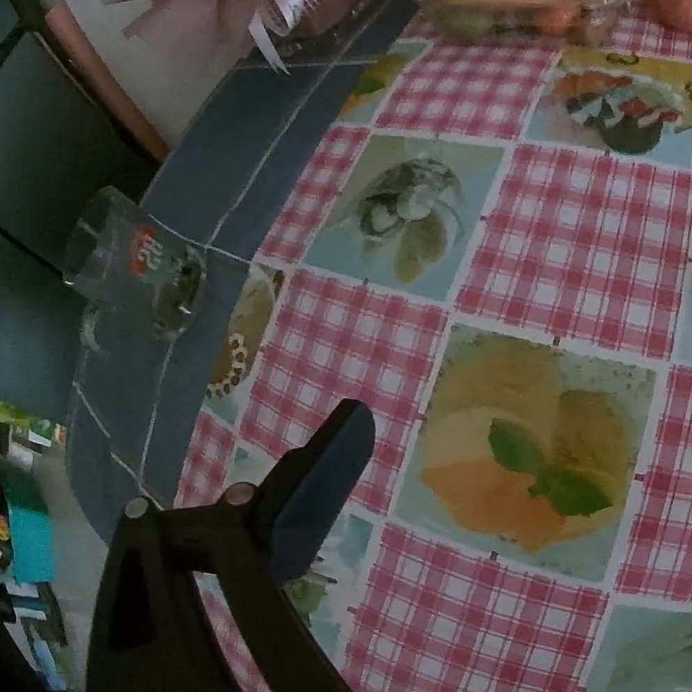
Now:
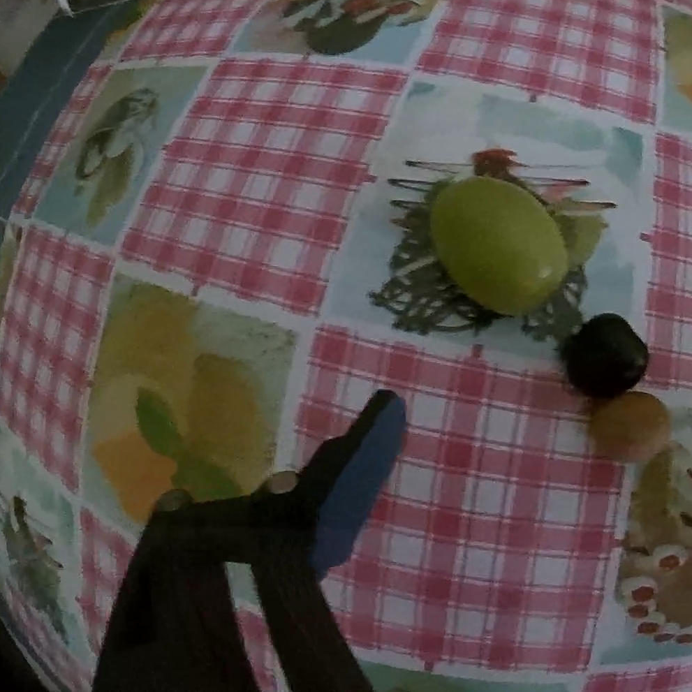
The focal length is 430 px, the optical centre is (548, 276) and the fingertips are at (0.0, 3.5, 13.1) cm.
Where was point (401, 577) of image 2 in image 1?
out of view
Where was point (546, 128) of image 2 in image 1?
out of view
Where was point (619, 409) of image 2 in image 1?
out of view
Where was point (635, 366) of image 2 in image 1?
out of view
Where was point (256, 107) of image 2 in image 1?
[575, 193]
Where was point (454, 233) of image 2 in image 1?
out of view
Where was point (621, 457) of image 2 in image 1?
out of view
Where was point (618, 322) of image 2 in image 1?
out of view
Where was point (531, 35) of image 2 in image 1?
out of view
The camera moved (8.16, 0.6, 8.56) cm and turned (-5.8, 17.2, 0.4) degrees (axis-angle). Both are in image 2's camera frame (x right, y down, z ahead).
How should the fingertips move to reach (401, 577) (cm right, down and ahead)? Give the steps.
Match in image 1: out of view, so can't triangulate
Depth ≈ 11.7 cm
Right of the camera ≈ -5.1 cm
Down from the camera ≈ 10.5 cm
Offset = (right, down, depth) − fingertips = (-5.1, 10.5, 11.7) − (0.0, 3.5, 13.1) = (-5.1, 7.0, -1.4) cm
Between the fingers? no
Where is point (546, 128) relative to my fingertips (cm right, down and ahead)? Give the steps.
Match in image 1: out of view, so can't triangulate
Depth ≈ 18.5 cm
Right of the camera ≈ -0.1 cm
Down from the camera ≈ -6.6 cm
Offset = (right, down, depth) − fingertips = (-0.1, -6.6, 18.5) − (0.0, 3.5, 13.1) = (-0.1, -10.1, 5.4) cm
Between the fingers? no
